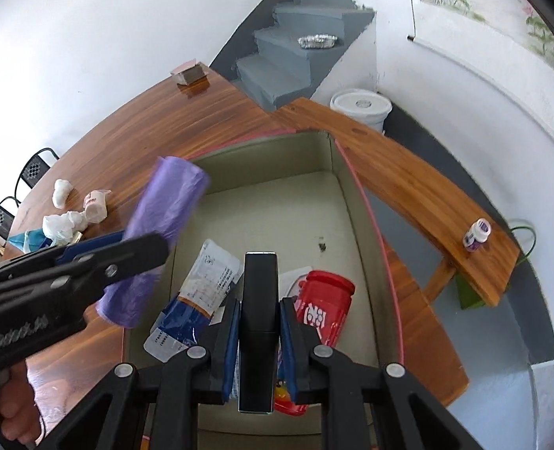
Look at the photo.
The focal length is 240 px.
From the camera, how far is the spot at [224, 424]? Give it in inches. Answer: 5.3in.
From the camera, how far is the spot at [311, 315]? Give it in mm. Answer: 134mm.
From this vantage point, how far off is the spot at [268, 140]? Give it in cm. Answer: 22.0cm.
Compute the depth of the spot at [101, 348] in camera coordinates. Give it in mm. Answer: 189mm.
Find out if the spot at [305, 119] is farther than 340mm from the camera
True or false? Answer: True.
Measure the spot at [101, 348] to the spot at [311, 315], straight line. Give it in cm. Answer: 23.6cm.
